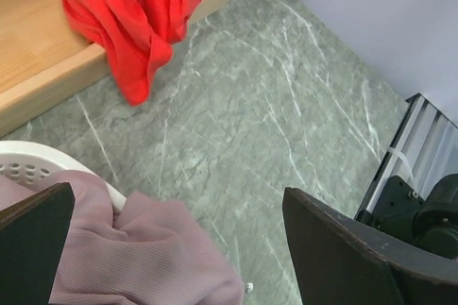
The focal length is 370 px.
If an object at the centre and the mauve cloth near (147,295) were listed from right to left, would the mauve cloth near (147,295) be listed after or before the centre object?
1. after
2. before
1
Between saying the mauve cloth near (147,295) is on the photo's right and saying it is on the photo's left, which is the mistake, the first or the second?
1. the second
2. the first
2
